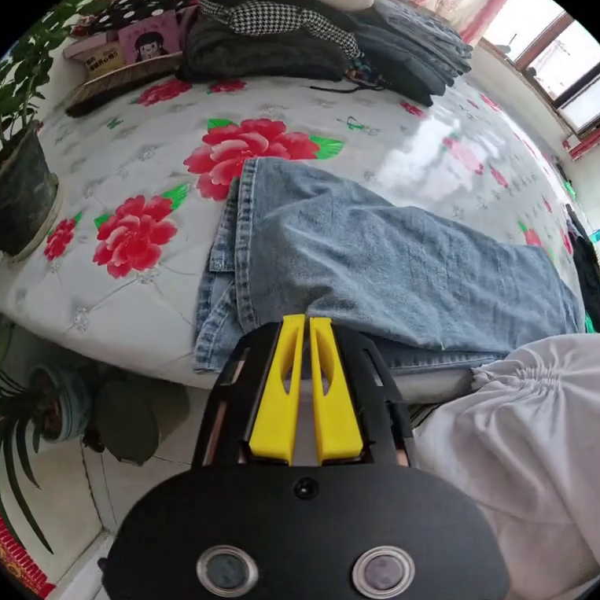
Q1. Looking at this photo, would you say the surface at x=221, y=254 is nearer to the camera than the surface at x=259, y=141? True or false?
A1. True.

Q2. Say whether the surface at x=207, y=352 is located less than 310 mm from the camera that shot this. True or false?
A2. True.

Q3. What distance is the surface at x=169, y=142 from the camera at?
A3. 312 mm or so.

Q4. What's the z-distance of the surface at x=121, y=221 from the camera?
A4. Roughly 266 mm from the viewpoint.

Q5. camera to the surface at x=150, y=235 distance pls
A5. Close to 267 mm.

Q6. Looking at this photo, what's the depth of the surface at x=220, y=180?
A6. I'd say 304 mm.

